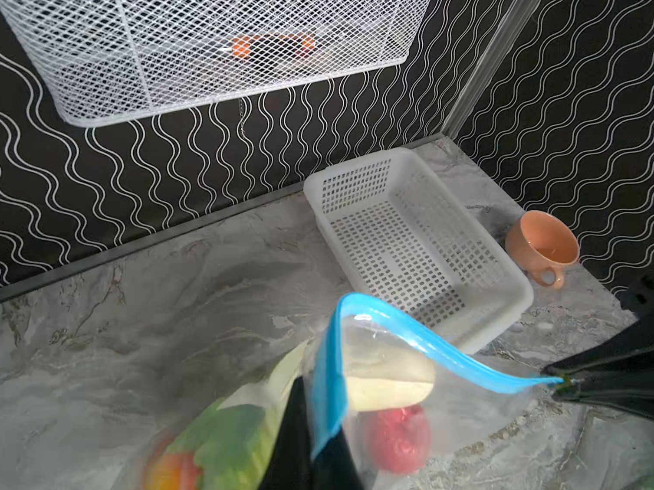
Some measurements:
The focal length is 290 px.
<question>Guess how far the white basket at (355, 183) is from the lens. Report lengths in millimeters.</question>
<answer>It's about 584 millimeters away.</answer>
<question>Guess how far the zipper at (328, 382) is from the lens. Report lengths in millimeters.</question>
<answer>It's about 82 millimeters away.</answer>
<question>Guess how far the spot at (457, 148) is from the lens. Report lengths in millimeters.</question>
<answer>It's about 811 millimeters away.</answer>
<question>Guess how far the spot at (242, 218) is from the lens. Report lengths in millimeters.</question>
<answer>It's about 569 millimeters away.</answer>
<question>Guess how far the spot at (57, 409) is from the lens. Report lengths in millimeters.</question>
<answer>It's about 373 millimeters away.</answer>
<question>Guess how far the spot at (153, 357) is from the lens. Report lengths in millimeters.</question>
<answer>It's about 424 millimeters away.</answer>
